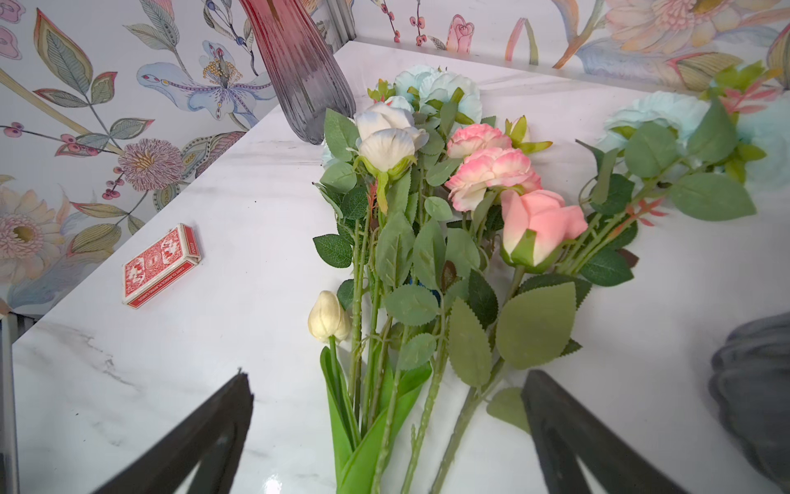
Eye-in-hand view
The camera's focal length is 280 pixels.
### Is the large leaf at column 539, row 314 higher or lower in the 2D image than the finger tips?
higher

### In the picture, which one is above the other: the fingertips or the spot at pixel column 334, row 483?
the fingertips

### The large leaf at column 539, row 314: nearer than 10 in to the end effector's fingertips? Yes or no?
yes

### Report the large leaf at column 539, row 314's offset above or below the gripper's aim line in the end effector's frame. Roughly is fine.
2 in down

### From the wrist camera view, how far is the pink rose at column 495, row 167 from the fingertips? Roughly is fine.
7 in

